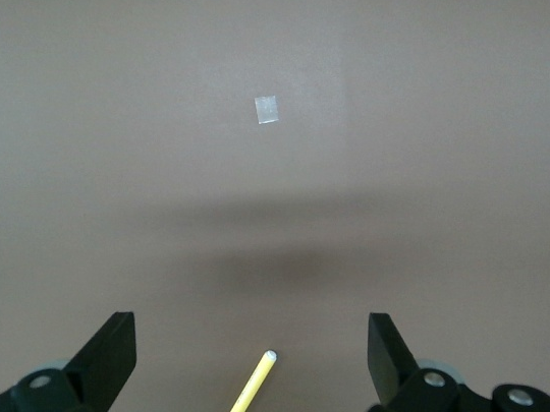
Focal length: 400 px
Input: The yellow pen — how far ahead of the fingertips along the approach axis (millimetres)?
Output: 297 millimetres
